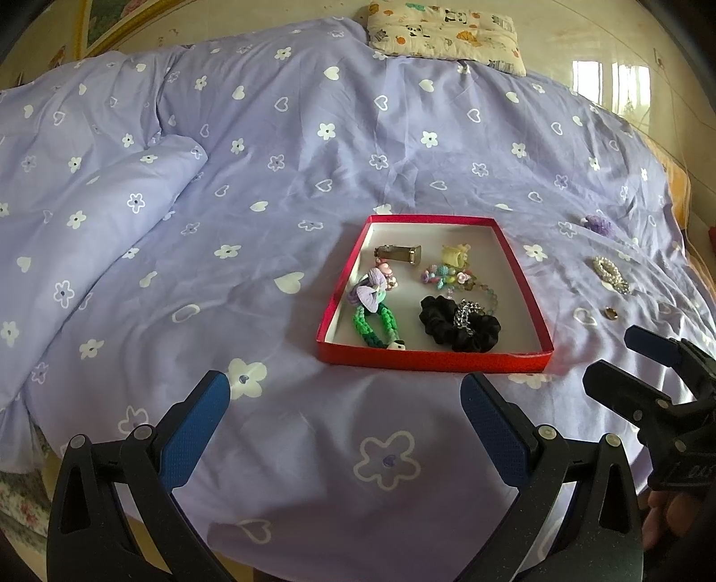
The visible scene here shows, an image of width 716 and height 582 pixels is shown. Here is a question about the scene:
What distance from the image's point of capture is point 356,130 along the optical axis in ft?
1.817

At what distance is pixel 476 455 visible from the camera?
0.138m

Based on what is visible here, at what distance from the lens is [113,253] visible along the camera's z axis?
0.381 m

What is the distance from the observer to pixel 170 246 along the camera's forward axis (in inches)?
16.95

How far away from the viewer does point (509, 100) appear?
0.482 m

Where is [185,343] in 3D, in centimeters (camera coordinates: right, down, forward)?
(-17.0, 5.1, 25.6)

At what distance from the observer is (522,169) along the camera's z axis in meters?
0.537

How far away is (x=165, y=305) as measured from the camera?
308 mm

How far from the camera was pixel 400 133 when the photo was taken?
1.786 ft

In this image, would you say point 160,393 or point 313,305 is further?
point 313,305

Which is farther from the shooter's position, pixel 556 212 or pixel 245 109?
pixel 245 109

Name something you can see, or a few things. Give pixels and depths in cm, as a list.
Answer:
- bed [313, 148]: 56.6 cm

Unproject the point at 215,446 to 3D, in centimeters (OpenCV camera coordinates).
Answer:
(-10.1, 11.8, 17.4)

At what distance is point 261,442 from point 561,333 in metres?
0.303

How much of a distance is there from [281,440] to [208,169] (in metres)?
0.696

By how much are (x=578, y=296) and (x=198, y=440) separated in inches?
16.39

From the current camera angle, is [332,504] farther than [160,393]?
No

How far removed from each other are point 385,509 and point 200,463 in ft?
0.464
